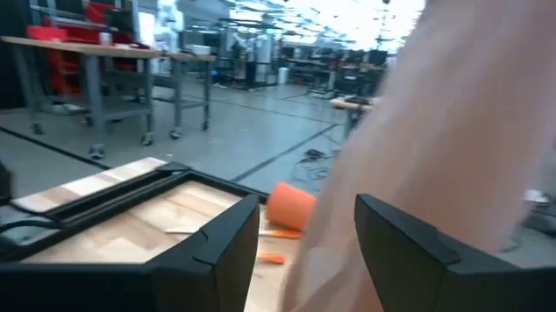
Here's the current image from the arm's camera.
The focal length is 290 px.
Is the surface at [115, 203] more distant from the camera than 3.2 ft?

nope

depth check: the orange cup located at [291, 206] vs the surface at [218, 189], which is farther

the surface at [218, 189]

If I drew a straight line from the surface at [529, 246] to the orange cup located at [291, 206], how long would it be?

8.0 ft

